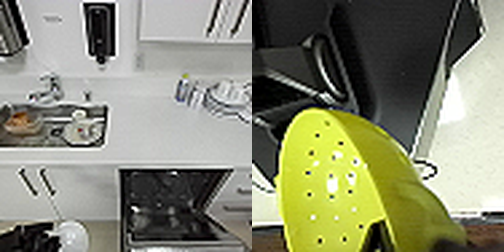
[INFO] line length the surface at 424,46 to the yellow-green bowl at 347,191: 28.9 cm
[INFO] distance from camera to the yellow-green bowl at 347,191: 20.5 cm
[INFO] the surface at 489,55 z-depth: 65.5 cm
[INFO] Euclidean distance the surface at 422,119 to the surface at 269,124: 28.3 cm
